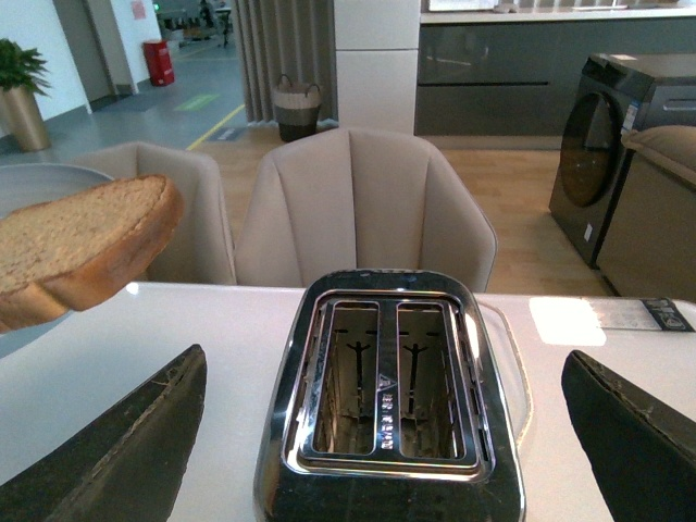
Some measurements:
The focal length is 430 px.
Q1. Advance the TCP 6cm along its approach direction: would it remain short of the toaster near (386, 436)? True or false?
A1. true

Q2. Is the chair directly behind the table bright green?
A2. No, it is beige.

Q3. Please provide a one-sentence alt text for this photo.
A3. A shiny two-slot toaster stands on a white table between dark gripper fingers, with a slice of bread at the left and beige chairs behind.

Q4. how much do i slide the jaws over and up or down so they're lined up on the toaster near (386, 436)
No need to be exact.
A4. 1cm to the right and 15cm down

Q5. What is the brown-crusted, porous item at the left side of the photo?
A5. A slice of bread

